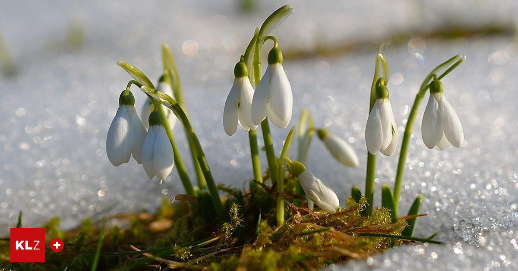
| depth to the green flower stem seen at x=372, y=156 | 29.5 cm |
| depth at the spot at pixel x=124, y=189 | 38.3 cm |
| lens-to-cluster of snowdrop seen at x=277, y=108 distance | 26.6 cm |
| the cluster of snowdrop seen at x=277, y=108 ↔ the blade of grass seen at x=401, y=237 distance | 6.5 cm |
